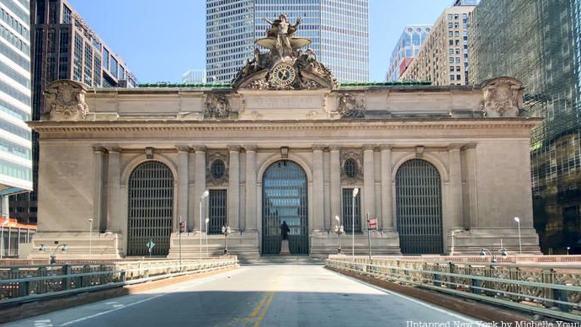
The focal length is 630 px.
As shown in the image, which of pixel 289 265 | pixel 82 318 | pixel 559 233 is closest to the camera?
pixel 82 318

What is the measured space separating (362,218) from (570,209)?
24096mm

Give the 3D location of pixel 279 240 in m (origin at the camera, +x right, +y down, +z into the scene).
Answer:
(-1.13, 8.31, 68.43)

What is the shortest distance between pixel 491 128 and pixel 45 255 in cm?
4690

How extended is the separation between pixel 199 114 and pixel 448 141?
26111 mm

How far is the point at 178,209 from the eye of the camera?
66.0 metres

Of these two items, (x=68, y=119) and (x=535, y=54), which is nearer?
(x=68, y=119)

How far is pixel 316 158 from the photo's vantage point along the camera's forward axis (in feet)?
218

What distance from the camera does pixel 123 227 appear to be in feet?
219

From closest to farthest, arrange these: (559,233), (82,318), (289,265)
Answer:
(82,318), (289,265), (559,233)

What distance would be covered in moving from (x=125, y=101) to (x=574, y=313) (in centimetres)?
6134

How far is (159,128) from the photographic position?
6594cm

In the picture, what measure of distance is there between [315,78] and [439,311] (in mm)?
51572

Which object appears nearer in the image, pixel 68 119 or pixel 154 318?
pixel 154 318

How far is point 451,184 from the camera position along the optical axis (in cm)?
6612

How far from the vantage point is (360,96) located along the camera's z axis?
221 ft

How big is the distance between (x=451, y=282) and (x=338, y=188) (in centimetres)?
4735

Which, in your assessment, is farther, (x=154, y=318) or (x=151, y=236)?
(x=151, y=236)

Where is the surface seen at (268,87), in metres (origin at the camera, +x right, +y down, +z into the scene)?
(-2.35, -8.03, 66.88)

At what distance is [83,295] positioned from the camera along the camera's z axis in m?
19.5

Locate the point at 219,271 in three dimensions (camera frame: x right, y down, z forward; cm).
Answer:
(-494, 751, 4403)

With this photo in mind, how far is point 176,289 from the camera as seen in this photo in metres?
26.0

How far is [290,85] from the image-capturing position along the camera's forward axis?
67.1m
